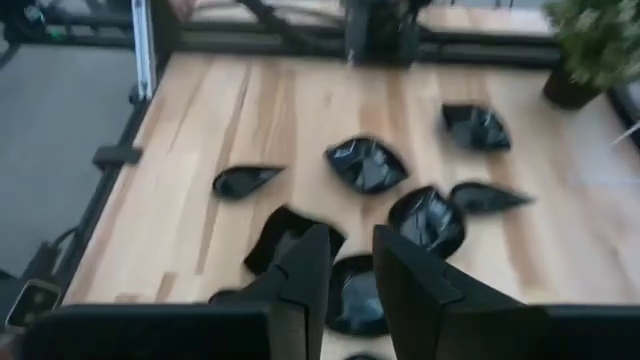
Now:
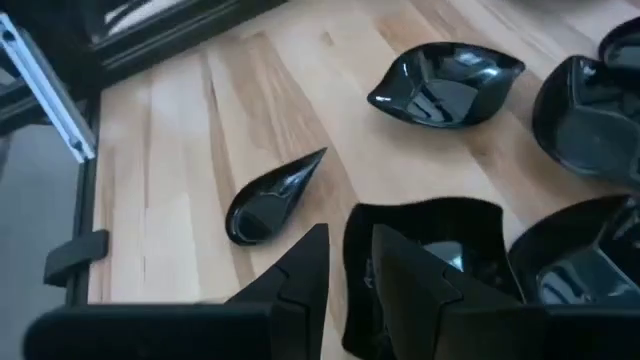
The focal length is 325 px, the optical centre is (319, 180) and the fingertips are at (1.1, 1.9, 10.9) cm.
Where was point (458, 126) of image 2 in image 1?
[363, 192]
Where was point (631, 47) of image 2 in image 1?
[462, 195]
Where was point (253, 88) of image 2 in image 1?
[269, 106]
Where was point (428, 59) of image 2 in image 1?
[366, 147]
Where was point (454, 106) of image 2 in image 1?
[366, 179]
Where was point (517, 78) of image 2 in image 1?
[402, 181]
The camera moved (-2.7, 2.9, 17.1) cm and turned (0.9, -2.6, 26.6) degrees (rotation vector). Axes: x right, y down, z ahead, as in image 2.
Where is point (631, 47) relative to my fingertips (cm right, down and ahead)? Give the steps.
Match in image 1: (462, 195)
Lens distortion: small
Corrected for the turn = (462, 195) rotated by (-0.9, 2.6, -26.6) degrees = (472, 130)
Disparity in x = 472 - 631 = -159 px
Pixels from centre = 472 - 319 = 153 px
Depth = (focal length * move right - pixels from centre * move ahead) / disparity = (325 * (-2.7) - 153 * 17.1) / (-159) = (-877.5 - 2616.3) / (-159) = -3493.8 / (-159) = 22.0 cm
Right of the camera ~ 21.4 cm
Down from the camera ~ -9.1 cm
Offset = (right, down, depth) - fingertips = (21.4, -9.1, 22.0) - (1.1, 1.9, 10.9) = (20.3, -11.0, 11.1) cm
Between the fingers? no
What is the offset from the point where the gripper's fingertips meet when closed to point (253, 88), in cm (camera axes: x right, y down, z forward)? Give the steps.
Match in image 1: (269, 106)
Lens distortion: small
Corrected for the turn = (269, 106) rotated by (-0.9, 2.6, -26.6) degrees = (257, 138)
Disparity in y = 138 - 88 = 50 px
Pixels from centre = 138 - 180 = -42 px
Depth = (focal length * move down - pixels from centre * move ahead) / disparity = (325 * 2.9 - (-42) * 17.1) / 50 = (942.5 - (-718.2)) / 50 = 1660.7 / 50 = 33.2 cm
Right of the camera = (x - centre x) * depth / focal length = (253 - 319) * 33.2 / 325 = -6.7 cm
Down from the camera = (y - centre y) * depth / focal length = (88 - 180) * 33.2 / 325 = -9.4 cm
Offset = (right, down, depth) - fingertips = (-6.7, -9.4, 33.2) - (1.1, 1.9, 10.9) = (-7.8, -11.3, 22.3) cm
Between the fingers? no
